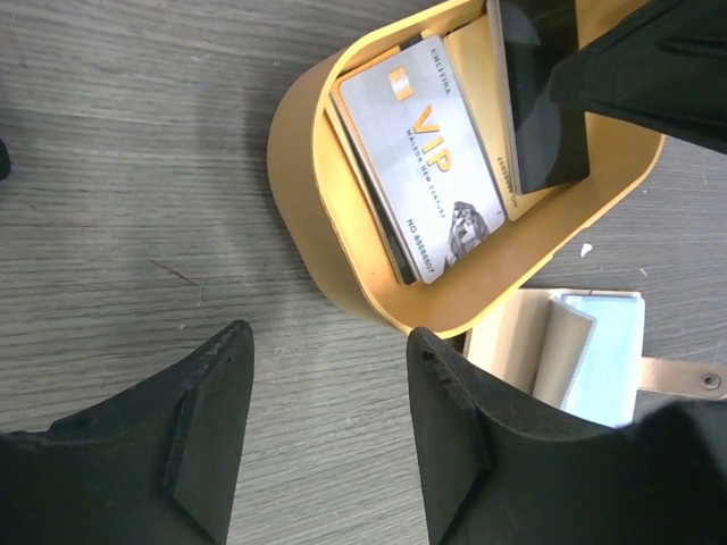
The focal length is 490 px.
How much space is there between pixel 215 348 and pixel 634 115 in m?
0.14

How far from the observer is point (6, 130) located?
0.13m

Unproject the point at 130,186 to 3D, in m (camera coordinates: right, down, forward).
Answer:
(-0.072, -0.027, 0.148)

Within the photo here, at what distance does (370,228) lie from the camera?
0.19 meters

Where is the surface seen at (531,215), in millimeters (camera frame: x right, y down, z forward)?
(76, -26, 229)

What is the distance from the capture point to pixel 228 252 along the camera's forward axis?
16.7cm

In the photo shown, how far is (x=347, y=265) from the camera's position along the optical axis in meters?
0.14

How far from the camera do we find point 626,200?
0.30 metres

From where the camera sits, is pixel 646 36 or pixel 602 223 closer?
pixel 646 36

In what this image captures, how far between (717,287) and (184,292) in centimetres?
39.0

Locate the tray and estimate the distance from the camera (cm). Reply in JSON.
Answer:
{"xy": [308, 216], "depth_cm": 14.8}

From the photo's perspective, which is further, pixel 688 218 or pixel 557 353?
pixel 688 218

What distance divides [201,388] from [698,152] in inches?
14.77

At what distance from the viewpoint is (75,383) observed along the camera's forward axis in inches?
5.66

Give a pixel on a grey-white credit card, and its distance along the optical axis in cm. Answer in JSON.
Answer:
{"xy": [424, 159], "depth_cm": 19.5}

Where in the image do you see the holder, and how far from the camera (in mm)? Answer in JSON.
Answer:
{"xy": [507, 340], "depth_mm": 231}

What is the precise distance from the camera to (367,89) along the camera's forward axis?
0.18 meters

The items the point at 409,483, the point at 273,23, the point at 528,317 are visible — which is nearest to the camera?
the point at 273,23

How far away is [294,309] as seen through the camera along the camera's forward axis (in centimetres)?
18.3

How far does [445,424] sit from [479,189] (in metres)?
0.14
